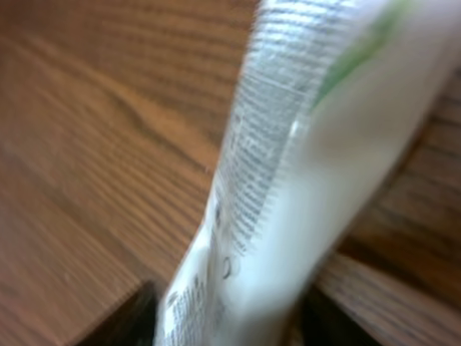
What left/right and up/down correction puts the white tube located at (349, 61) dead ahead of the jaws?
right by 3.6 centimetres / up by 6.3 centimetres

What is the depth gap between the gripper fingertips and the white tube located at (349, 61), along the approach direction only?
about 3.1 centimetres

